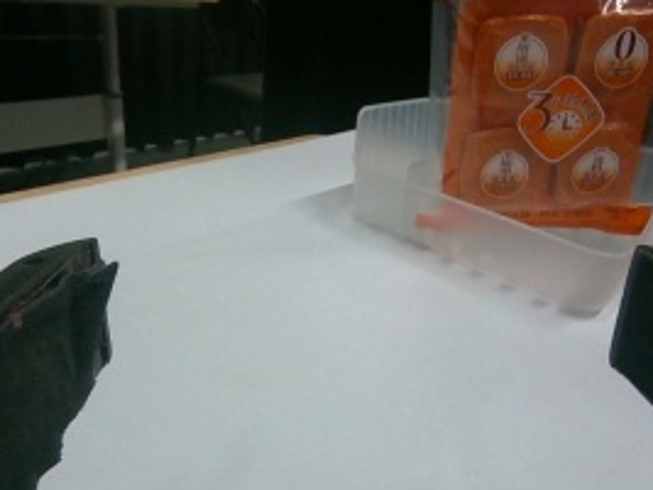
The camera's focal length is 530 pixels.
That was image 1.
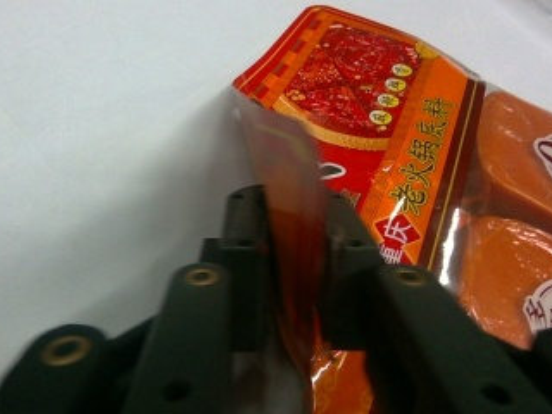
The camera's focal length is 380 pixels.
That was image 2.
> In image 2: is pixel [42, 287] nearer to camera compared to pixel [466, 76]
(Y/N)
Y
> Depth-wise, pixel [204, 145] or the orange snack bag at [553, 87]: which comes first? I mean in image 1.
orange snack bag at [553, 87]
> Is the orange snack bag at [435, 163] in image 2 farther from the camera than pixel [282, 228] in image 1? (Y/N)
N
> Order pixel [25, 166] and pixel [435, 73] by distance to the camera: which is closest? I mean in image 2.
pixel [25, 166]
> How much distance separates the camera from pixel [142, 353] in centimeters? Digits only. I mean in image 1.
27.8
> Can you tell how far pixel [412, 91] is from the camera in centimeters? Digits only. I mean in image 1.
152.0
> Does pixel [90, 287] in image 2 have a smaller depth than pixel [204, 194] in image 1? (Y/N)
Y
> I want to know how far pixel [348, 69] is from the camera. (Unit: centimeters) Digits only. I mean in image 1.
153.5
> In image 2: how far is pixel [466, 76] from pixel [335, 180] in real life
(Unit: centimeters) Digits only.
8.6
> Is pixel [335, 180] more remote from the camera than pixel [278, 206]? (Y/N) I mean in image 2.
Y
